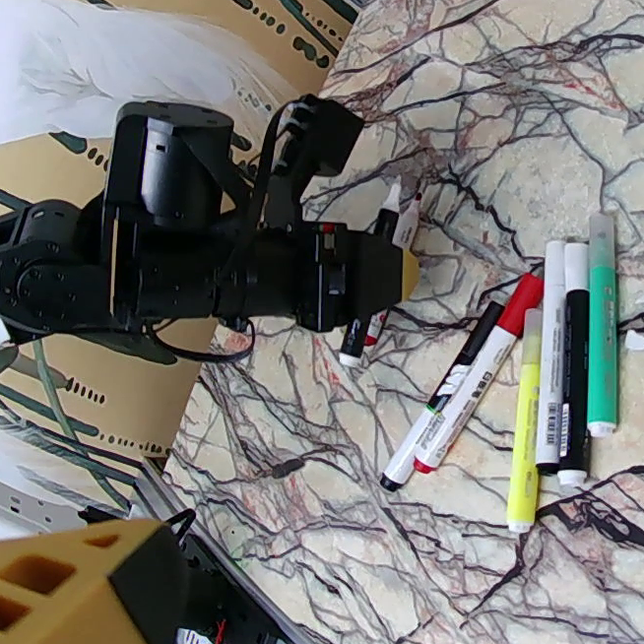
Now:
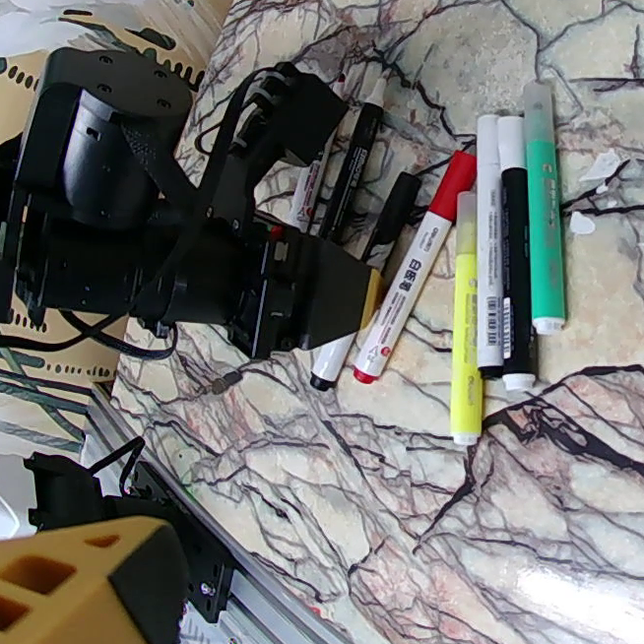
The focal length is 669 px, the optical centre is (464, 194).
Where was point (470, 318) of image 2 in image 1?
[531, 421]
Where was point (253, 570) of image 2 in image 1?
[298, 640]
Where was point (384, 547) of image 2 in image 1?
[432, 623]
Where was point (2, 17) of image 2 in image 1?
[85, 99]
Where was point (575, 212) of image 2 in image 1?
[630, 330]
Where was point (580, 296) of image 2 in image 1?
[631, 404]
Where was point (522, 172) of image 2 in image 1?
[585, 294]
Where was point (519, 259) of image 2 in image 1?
[579, 370]
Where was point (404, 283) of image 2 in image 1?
[476, 391]
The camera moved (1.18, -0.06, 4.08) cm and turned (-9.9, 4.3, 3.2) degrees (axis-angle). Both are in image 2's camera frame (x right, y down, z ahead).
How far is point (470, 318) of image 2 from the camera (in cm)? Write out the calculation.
Same point in image 1: (531, 421)
Lens distortion: too large to triangulate
Depth by eye ≈ 33.0 cm
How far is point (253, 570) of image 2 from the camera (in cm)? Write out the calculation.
Same point in image 1: (298, 640)
Lens distortion: too large to triangulate
Depth by eye ≈ 39.8 cm
